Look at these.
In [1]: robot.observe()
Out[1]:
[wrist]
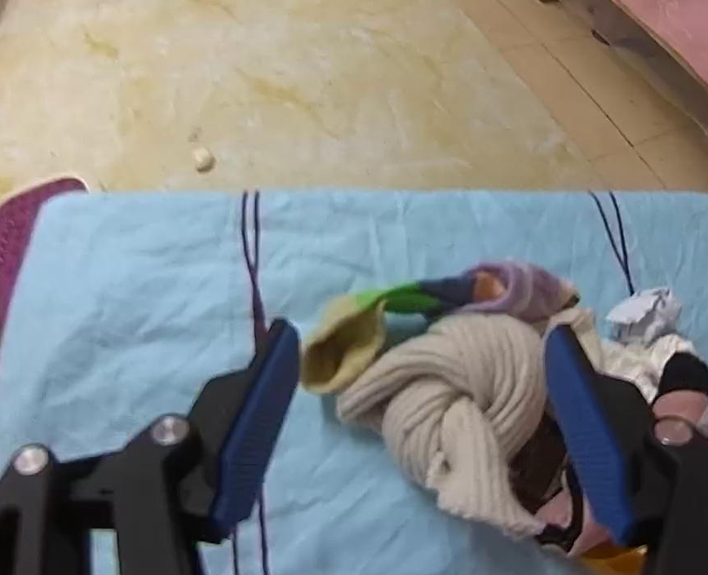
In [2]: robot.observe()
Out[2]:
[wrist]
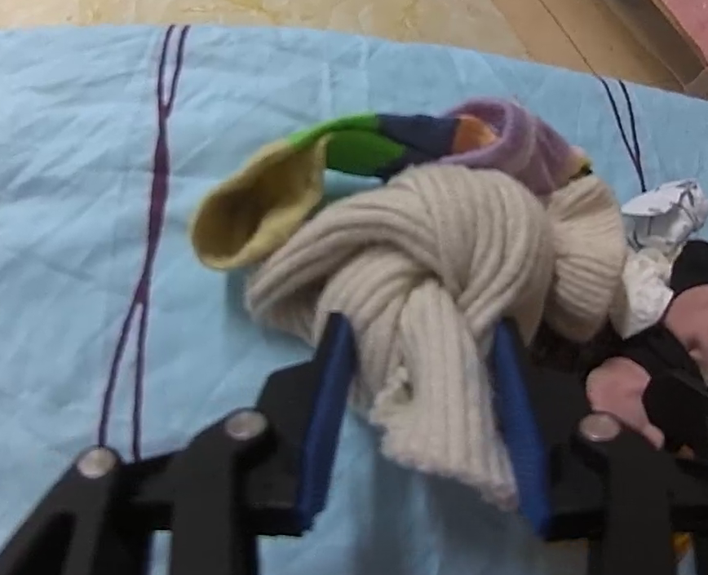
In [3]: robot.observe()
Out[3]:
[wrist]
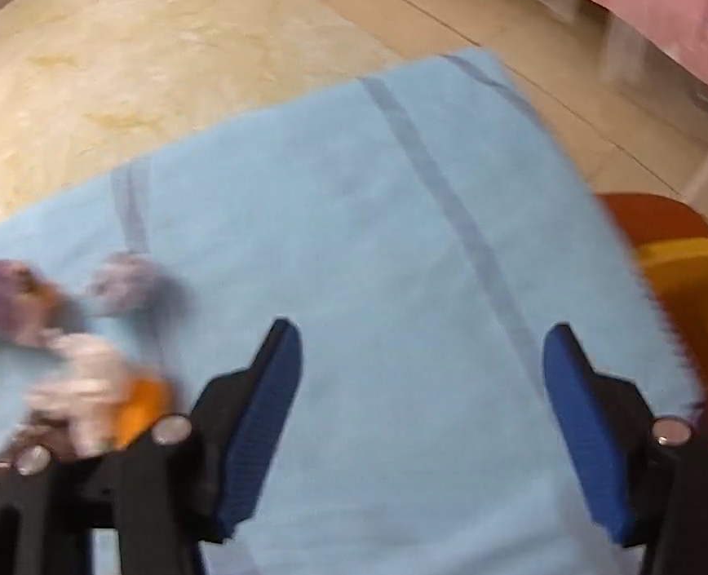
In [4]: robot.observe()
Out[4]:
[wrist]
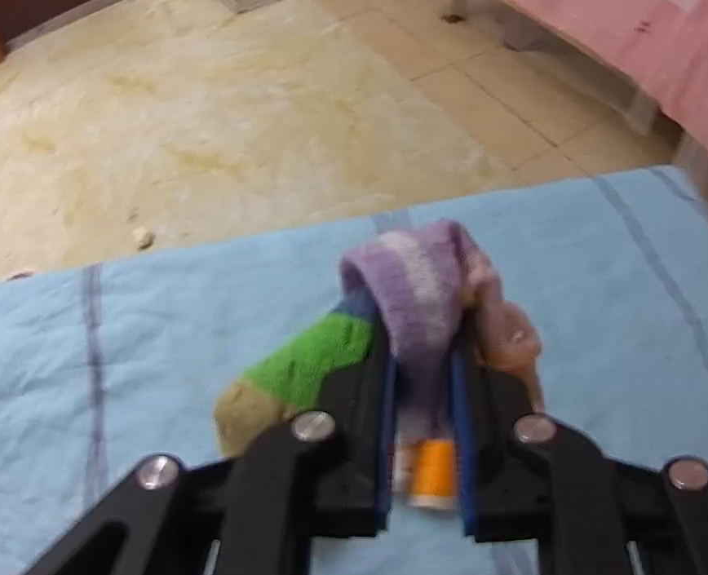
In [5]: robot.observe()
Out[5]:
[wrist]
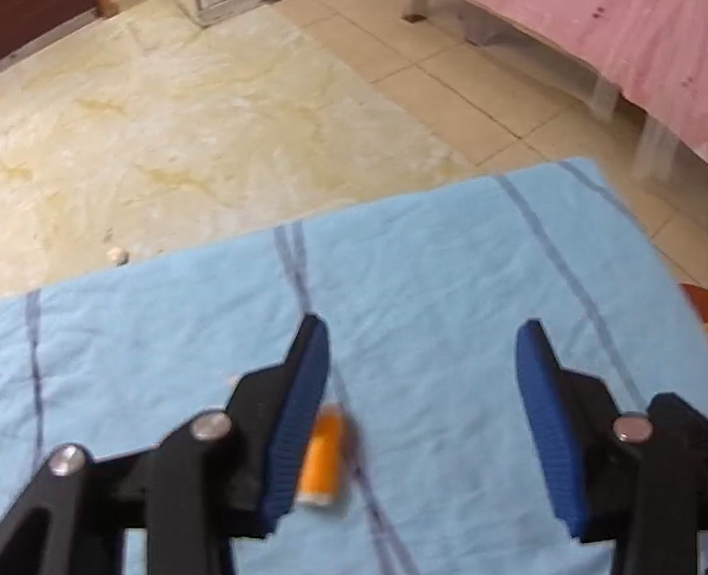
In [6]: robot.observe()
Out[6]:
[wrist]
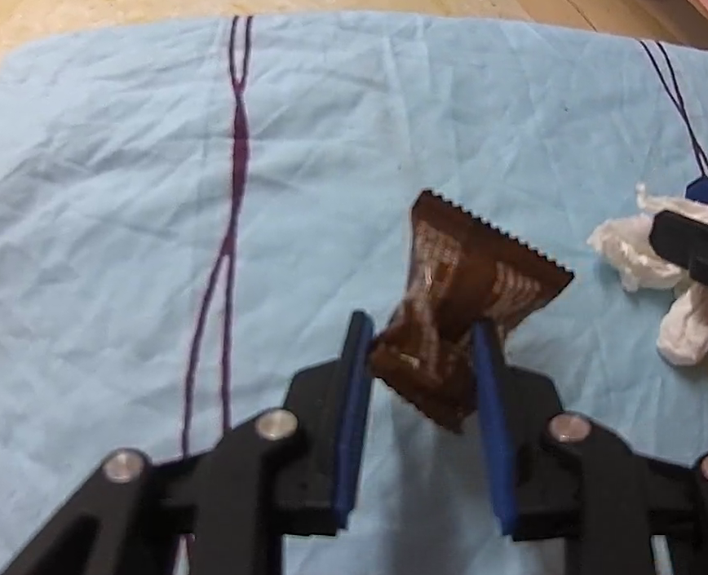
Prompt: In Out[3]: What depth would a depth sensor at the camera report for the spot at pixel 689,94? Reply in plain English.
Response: The spot at pixel 689,94 sits 1.123 m from the camera.

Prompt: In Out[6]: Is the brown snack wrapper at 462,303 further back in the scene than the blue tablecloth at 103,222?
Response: no

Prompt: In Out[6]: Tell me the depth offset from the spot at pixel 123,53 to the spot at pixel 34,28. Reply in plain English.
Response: The depth of the spot at pixel 34,28 minus the depth of the spot at pixel 123,53 comes out to 1.071 m.

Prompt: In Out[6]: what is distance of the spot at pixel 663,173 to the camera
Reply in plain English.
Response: From where the picture was taken, the spot at pixel 663,173 is about 0.182 m away.

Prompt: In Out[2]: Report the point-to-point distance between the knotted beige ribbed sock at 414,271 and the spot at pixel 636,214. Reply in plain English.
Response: Measured point to point, the knotted beige ribbed sock at 414,271 and the spot at pixel 636,214 are 0.104 m apart.

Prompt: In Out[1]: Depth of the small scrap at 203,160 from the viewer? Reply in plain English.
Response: Seen from the camera, the small scrap at 203,160 lies at a depth of 1.249 m.

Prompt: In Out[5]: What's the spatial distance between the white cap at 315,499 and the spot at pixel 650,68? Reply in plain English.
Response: The segment joining the white cap at 315,499 and the spot at pixel 650,68 has a length of 1.349 m.

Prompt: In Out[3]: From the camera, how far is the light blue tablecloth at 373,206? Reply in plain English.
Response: The light blue tablecloth at 373,206 has a depth from the camera of 0.265 m.

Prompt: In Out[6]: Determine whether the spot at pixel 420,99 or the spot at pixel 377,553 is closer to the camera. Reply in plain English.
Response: Between the spot at pixel 420,99 and the spot at pixel 377,553, the one that comes first in depth is the spot at pixel 377,553.

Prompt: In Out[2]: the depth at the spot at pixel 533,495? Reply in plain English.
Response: Seen from the camera, the spot at pixel 533,495 lies at a depth of 0.074 m.

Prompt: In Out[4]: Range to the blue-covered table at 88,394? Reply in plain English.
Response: The blue-covered table at 88,394 has a depth from the camera of 0.273 m.

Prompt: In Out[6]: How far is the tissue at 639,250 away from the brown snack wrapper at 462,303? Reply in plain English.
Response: Taking depth into account, the tissue at 639,250 and the brown snack wrapper at 462,303 are 0.083 m apart.

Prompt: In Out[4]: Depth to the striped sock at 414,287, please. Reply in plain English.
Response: The picture puts the striped sock at 414,287 at a depth of 0.105 m.

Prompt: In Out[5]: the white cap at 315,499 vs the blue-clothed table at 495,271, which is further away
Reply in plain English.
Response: Of the white cap at 315,499 and the blue-clothed table at 495,271, the more distant from the viewpoint is the blue-clothed table.

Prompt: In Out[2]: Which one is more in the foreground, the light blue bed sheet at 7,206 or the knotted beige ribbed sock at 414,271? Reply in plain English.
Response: Depth-wise, of the light blue bed sheet at 7,206 and the knotted beige ribbed sock at 414,271, the nearer is the knotted beige ribbed sock.

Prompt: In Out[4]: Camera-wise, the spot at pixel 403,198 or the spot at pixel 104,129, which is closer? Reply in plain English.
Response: Of the spot at pixel 104,129 and the spot at pixel 403,198, the one nearer the lens is the spot at pixel 403,198.

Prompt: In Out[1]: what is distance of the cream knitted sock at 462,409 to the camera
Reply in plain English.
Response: Seen from the camera, the cream knitted sock at 462,409 lies at a depth of 0.183 m.

